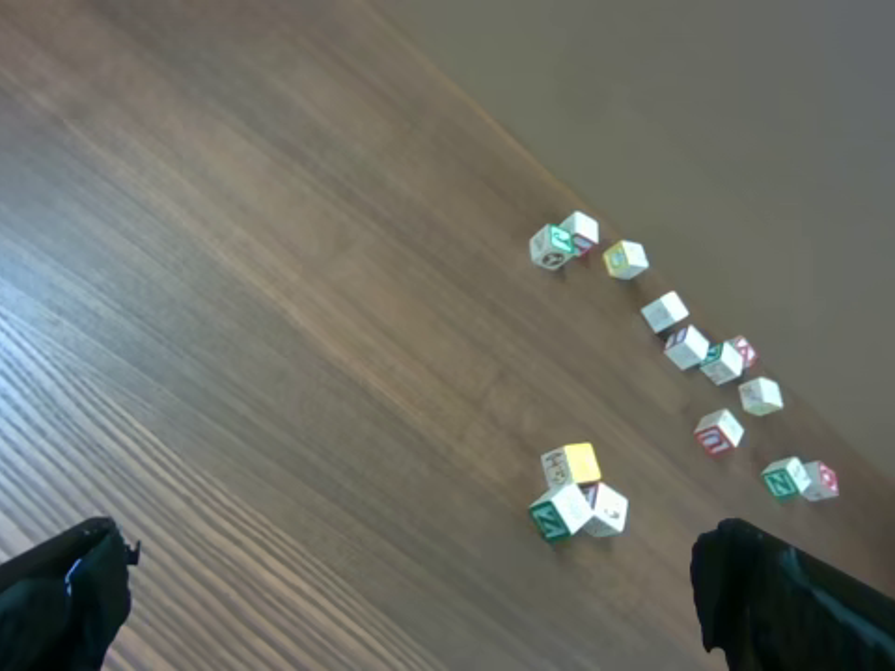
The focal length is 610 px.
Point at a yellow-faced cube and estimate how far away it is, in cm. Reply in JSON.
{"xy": [567, 463], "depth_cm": 46.7}
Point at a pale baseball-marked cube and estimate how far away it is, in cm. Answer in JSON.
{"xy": [560, 511], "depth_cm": 44.2}
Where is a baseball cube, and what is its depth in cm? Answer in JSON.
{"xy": [787, 481], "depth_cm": 61.1}
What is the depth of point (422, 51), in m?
0.665
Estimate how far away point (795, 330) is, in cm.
68.2
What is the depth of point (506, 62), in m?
0.636
